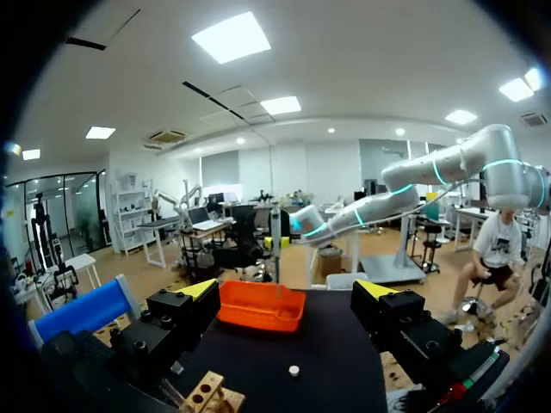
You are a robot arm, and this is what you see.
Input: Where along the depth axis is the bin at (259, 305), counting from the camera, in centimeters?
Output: 61.0 cm.
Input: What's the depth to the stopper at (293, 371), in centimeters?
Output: 29.9 cm.
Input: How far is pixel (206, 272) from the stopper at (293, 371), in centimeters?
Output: 248.9 cm.
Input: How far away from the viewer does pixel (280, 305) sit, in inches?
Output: 23.3 in.
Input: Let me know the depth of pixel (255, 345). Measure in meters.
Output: 0.410 m.
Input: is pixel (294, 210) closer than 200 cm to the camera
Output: Nope.
